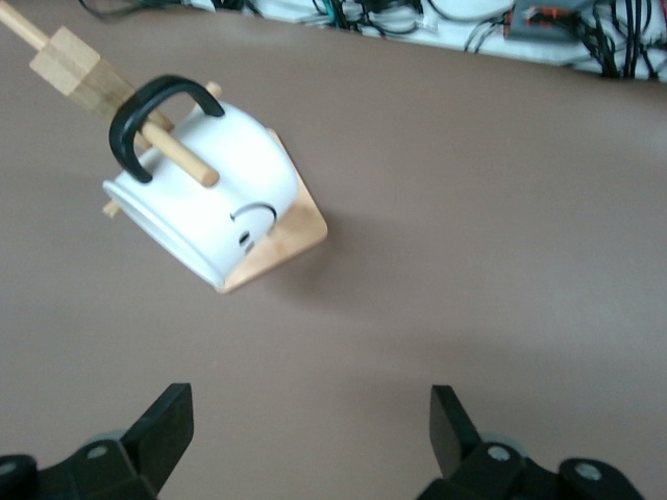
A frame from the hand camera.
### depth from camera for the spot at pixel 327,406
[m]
About 0.495 m.

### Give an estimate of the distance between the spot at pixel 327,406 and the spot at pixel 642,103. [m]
Looks like 0.562 m.

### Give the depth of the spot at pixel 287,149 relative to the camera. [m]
The depth is 0.531 m.

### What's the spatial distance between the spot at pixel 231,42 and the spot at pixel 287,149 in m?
0.172 m or so.

